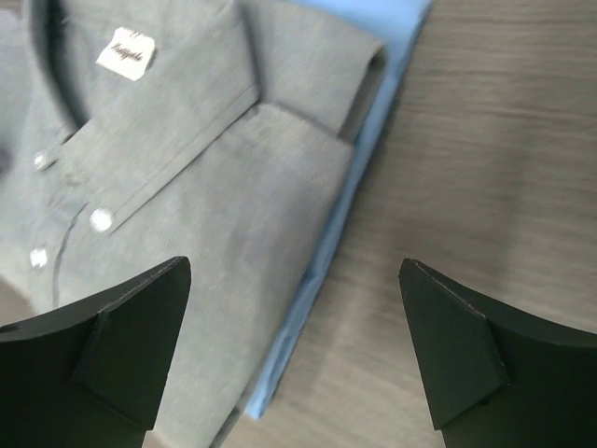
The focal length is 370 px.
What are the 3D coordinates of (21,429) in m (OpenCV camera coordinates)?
(-0.050, 0.037, 0.065)

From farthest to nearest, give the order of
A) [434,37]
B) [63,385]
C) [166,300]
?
[434,37] → [166,300] → [63,385]

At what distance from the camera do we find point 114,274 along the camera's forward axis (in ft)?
0.622

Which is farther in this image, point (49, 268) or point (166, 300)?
point (49, 268)

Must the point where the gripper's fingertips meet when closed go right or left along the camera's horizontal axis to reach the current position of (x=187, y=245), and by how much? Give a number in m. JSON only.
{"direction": "left", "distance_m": 0.051}

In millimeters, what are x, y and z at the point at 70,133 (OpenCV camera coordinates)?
(-126, -50, 198)

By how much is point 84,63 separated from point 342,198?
6.78 inches

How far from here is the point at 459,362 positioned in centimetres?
9.5

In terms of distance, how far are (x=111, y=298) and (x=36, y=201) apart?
0.566 feet

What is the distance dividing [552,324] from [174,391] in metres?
0.160

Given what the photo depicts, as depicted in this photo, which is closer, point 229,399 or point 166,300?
point 166,300

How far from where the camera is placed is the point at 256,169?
167mm

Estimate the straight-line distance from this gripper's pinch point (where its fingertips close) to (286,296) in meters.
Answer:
0.023

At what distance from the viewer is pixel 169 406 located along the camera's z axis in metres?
0.175

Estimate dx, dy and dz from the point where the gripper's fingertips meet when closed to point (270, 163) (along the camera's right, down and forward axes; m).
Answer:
(-0.010, -0.045, 0.016)

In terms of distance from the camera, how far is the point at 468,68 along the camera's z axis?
17.7cm

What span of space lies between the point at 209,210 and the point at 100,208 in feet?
0.214

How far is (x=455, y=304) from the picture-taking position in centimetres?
9.8

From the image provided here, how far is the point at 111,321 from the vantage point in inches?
3.48

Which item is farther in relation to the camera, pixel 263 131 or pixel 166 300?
pixel 263 131

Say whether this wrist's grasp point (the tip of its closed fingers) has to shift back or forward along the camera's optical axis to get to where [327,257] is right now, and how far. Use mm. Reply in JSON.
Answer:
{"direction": "forward", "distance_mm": 41}

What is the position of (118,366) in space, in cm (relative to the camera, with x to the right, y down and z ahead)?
(-4.6, 3.6, 9.2)

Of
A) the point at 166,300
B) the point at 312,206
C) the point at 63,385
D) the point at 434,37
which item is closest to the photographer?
the point at 63,385

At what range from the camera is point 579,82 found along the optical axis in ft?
0.526

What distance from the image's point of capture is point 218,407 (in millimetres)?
170

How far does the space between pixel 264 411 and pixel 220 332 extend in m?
0.069

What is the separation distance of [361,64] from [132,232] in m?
0.137
